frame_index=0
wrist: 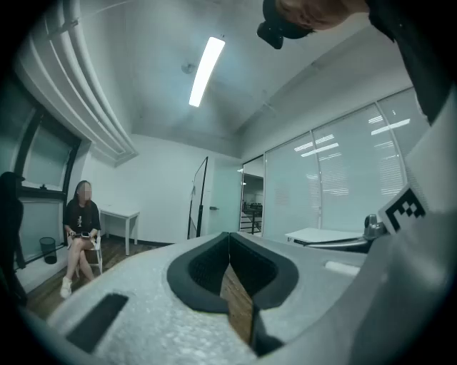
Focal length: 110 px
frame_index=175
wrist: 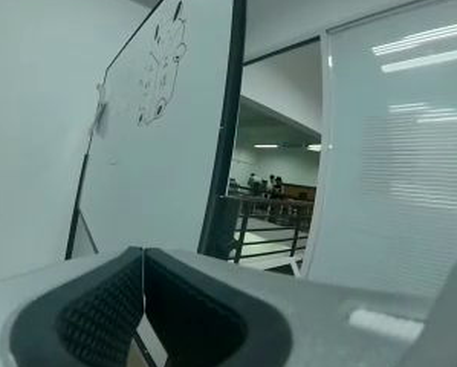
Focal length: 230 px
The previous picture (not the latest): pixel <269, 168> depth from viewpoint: 7.4 feet
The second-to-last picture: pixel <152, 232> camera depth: 6.6 feet
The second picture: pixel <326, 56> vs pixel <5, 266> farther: Pixel <326, 56>
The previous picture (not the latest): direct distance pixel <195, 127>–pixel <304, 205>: 10.5 feet
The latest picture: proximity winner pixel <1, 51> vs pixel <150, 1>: Pixel <1, 51>
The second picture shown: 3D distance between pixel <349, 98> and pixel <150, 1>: 6.0 feet
